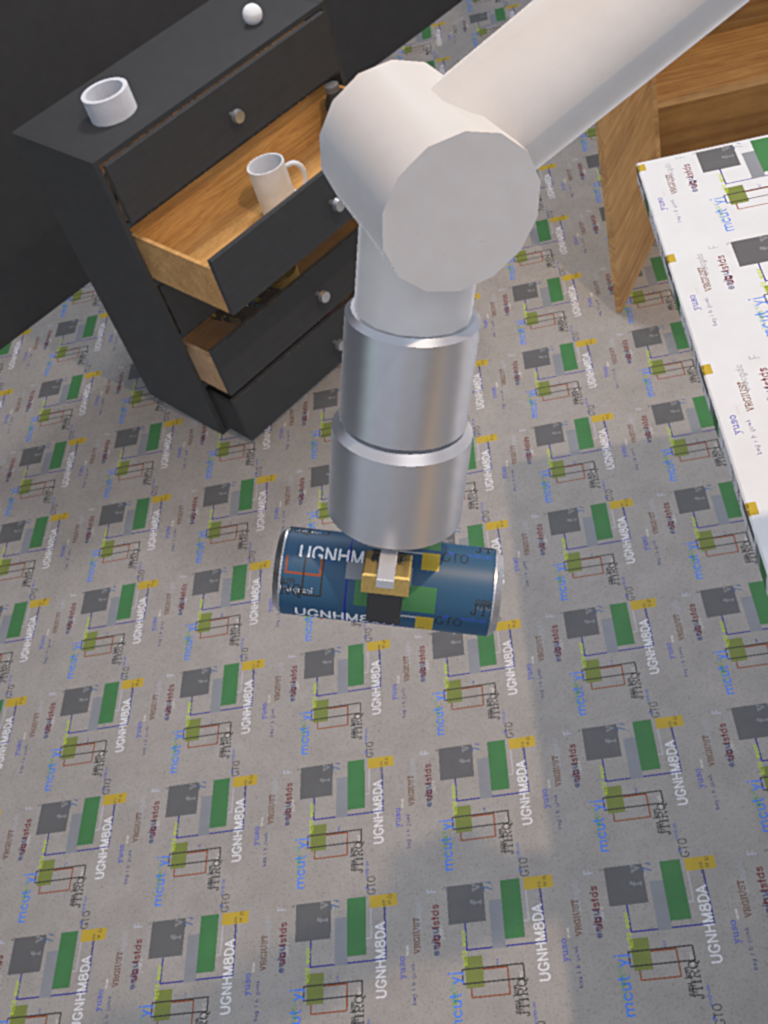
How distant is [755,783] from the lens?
173.2 centimetres

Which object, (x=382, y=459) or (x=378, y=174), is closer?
(x=378, y=174)

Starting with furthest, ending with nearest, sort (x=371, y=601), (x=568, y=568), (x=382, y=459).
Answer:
1. (x=568, y=568)
2. (x=371, y=601)
3. (x=382, y=459)

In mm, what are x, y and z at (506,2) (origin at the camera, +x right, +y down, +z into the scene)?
(398, -1654, 3652)

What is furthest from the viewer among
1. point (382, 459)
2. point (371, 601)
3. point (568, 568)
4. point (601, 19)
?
point (568, 568)

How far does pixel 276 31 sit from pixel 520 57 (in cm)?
192.7

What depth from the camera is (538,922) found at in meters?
1.671

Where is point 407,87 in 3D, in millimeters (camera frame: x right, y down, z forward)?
(11, -194, 514)

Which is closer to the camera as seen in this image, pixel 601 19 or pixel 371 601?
pixel 601 19

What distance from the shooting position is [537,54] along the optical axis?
19.29 inches

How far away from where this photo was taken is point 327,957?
1711 mm

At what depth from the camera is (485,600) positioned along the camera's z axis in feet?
2.135

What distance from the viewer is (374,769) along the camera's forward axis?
1906mm

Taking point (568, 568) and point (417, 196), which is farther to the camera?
point (568, 568)

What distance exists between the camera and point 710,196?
4.438 ft

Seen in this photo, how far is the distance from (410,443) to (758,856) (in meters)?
1.322

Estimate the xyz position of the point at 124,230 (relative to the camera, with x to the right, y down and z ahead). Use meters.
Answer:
(-0.499, -0.541, 2.162)

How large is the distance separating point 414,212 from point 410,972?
142.8 cm

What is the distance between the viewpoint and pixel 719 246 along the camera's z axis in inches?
50.69

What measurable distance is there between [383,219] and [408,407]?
10.8cm

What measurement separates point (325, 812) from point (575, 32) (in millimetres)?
1568

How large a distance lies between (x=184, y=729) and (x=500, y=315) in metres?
1.204

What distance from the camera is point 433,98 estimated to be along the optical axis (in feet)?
1.649
